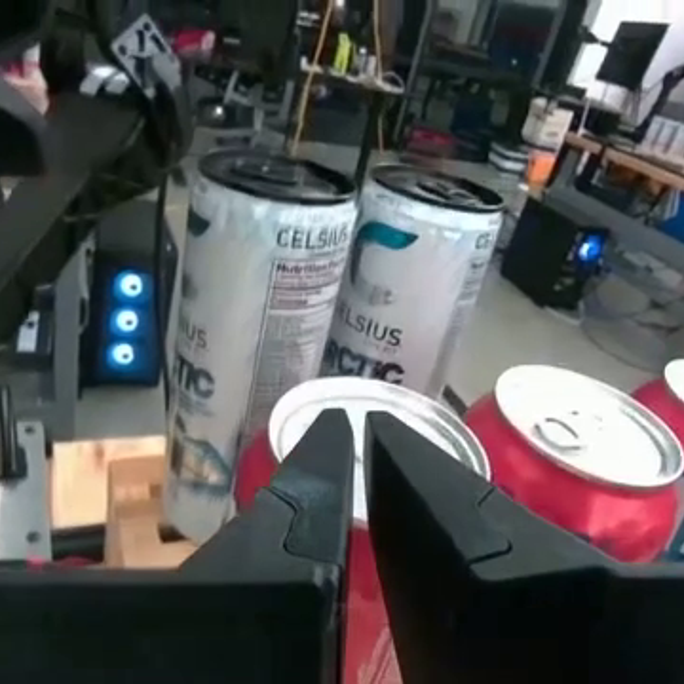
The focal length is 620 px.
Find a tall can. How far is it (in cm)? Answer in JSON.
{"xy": [270, 202], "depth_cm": 18.8}
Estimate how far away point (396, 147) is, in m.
5.168
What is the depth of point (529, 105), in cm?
522.8
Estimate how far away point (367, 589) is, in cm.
12.7
